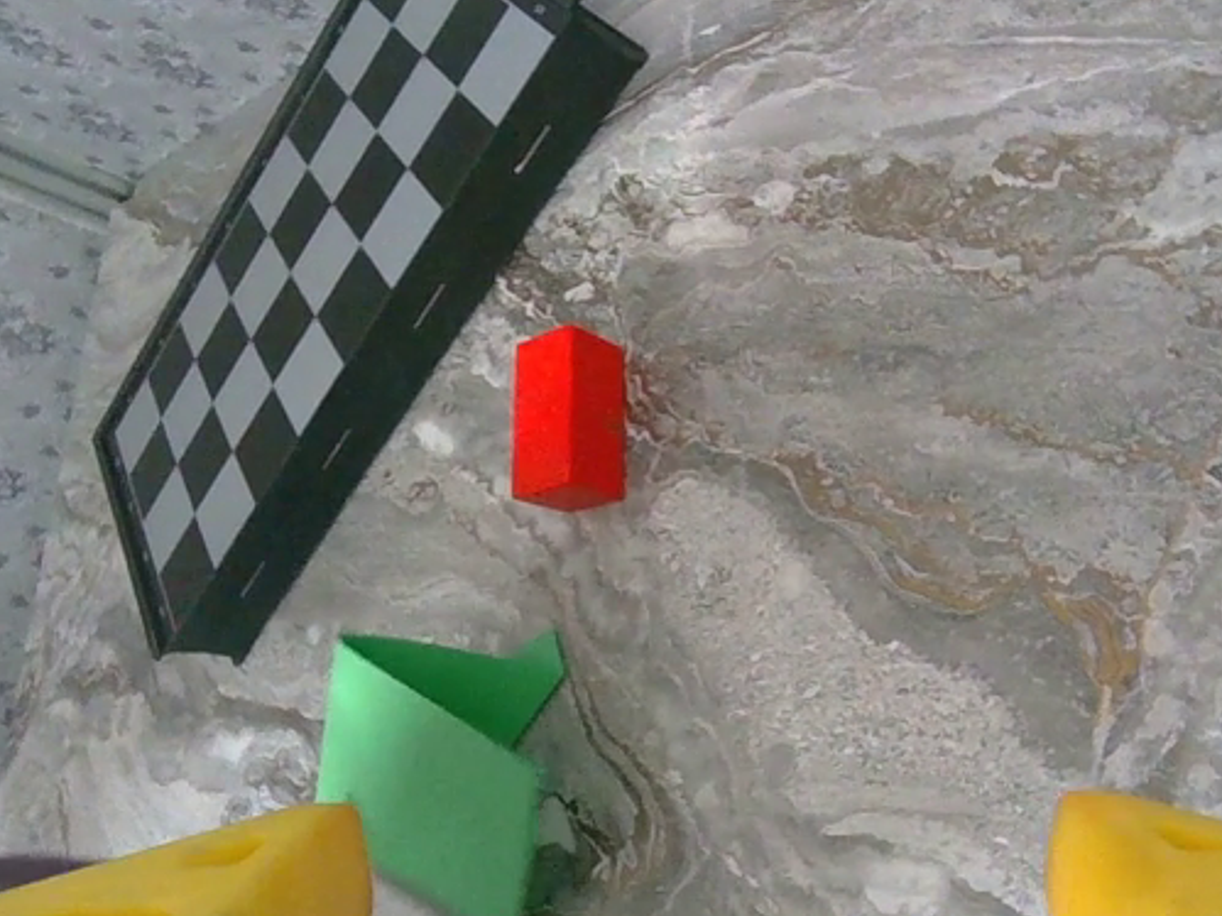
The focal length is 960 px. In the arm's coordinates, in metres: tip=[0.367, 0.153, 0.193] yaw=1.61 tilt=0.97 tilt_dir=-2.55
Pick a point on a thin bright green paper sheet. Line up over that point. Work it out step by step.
Thin bright green paper sheet: at (459, 831)
Where the gripper would land: (1155, 819)
Error right in the image ≈ -0.169 m
Error up in the image ≈ 0.000 m
Image right, in the arm's axes = (cos(yaw), sin(yaw)) = (cos(1.61), sin(1.61)) = (-0.039, 0.999)
Image up, in the arm's axes = (-sin(yaw), cos(yaw)) = (-0.999, -0.039)
Move = error right × image right + error up × image up = -0.169 × (-0.039, 0.999) + 0.000 × (-0.999, -0.039) = (0.007, -0.169) m
Goal = tip + move = (0.367, 0.153) + (0.007, -0.169) = (0.374, -0.016) m
Length of the move = √(0.007² + (-0.169)²) = 0.169 m
Already lined up (within 0.02 m)? 0.169 ≥ 0.02, so no
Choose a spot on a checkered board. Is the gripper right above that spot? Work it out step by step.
Checkered board: at (459, 79)
Where the gripper would land: (1155, 819)
Error right in the image ≈ -0.213 m
Error up in the image ≈ 0.295 m
Image right, in the arm's axes = (cos(yaw), sin(yaw)) = (cos(1.61), sin(1.61)) = (-0.039, 0.999)
Image up, in the arm's axes = (-sin(yaw), cos(yaw)) = (-0.999, -0.039)
Move = error right × image right + error up × image up = -0.213 × (-0.039, 0.999) + 0.295 × (-0.999, -0.039) = (-0.286, -0.224) m
Goal = tip + move = (0.367, 0.153) + (-0.286, -0.224) = (0.081, -0.071) m
Length of the move = √((-0.286)² + (-0.224)²) = 0.363 m
Lined up (within 0.02 m)? 0.363 ≥ 0.02, so no
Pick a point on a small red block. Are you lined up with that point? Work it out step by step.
Small red block: at (566, 456)
Where the gripper would land: (1155, 819)
Error right in the image ≈ -0.161 m
Error up in the image ≈ 0.119 m
Image right, in the arm's axes = (cos(yaw), sin(yaw)) = (cos(1.61), sin(1.61)) = (-0.039, 0.999)
Image up, in the arm's axes = (-sin(yaw), cos(yaw)) = (-0.999, -0.039)
Move = error right × image right + error up × image up = -0.161 × (-0.039, 0.999) + 0.119 × (-0.999, -0.039) = (-0.113, -0.165) m
Goal = tip + move = (0.367, 0.153) + (-0.113, -0.165) = (0.254, -0.012) m
Length of the move = √((-0.113)² + (-0.165)²) = 0.200 m
Lined up (within 0.02 m)? 0.200 ≥ 0.02, so no
